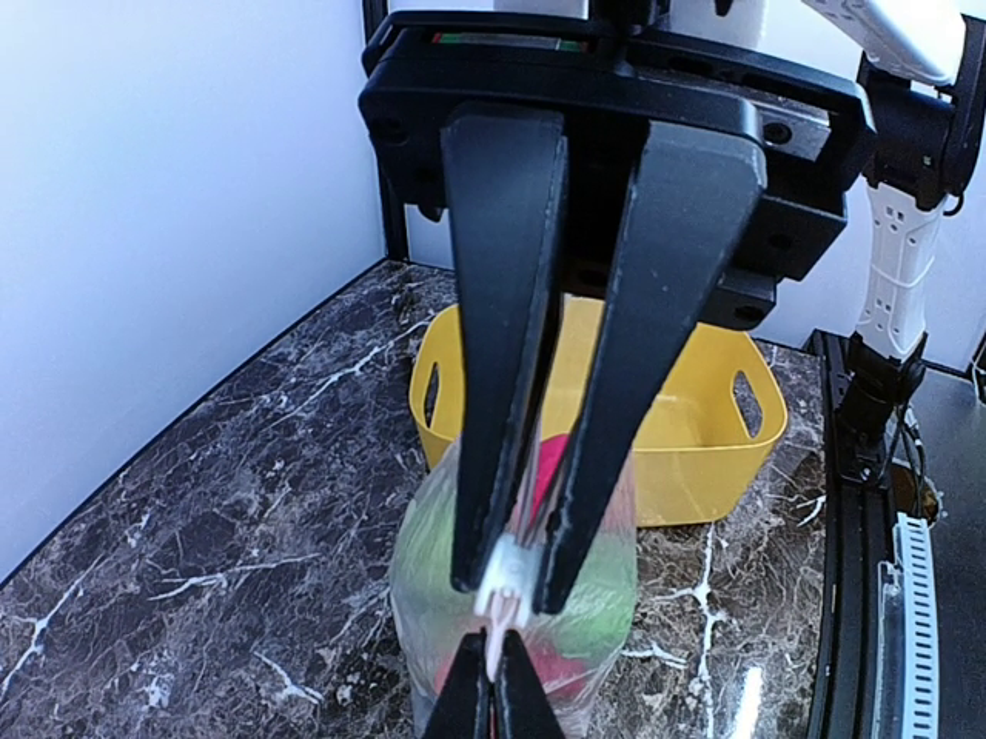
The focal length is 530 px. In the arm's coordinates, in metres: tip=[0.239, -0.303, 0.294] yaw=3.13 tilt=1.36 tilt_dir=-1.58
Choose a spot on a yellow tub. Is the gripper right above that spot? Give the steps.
Yellow tub: pixel (700, 458)
Going straight down, the gripper lands at: (492, 651)
Error right in the image ≈ 0.150 m
Error up in the image ≈ 0.211 m
Image right, in the arm's axes = (cos(yaw), sin(yaw)) = (cos(3.13), sin(3.13)) = (-1.000, 0.012)
Image up, in the arm's axes = (-sin(yaw), cos(yaw)) = (-0.012, -1.000)
Move = error right × image right + error up × image up = 0.150 × (-1.000, 0.012) + 0.211 × (-0.012, -1.000) = (-0.153, -0.209) m
Target = tip + move = (0.239, -0.303) + (-0.153, -0.209) = (0.086, -0.512) m
Length of the move = √((-0.153)² + (-0.209)²) = 0.259 m
Lined up (within 0.02 m)? 0.259 ≥ 0.02, so no
